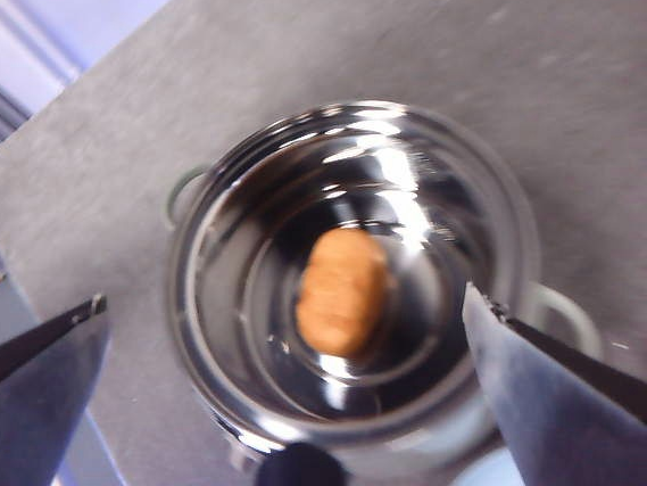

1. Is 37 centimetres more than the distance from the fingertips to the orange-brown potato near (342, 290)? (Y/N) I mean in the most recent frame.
Y
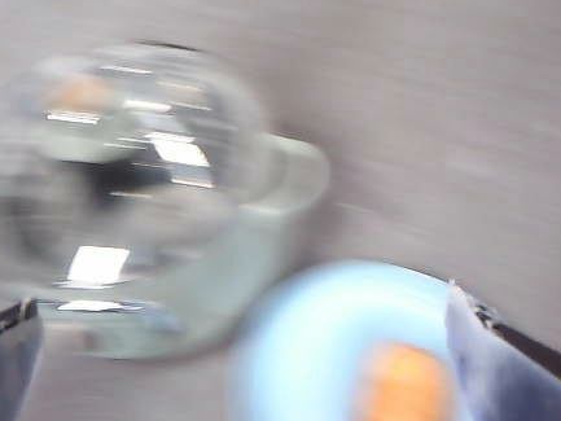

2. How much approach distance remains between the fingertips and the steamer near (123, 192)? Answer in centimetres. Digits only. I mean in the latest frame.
40.0
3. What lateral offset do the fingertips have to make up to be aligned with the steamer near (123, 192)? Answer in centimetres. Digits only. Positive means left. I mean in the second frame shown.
11.7
